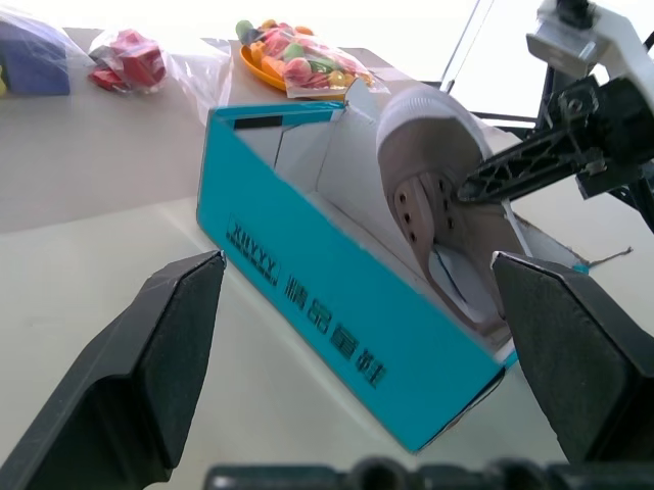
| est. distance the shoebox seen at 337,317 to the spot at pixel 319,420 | 5.7 centimetres |
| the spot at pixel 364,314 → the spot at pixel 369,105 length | 19.9 centimetres |
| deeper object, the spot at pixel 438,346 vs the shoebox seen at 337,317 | The shoebox seen at 337,317 |
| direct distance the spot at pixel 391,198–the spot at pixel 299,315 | 10.3 centimetres |
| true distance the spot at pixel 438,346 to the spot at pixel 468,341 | 1.6 centimetres |
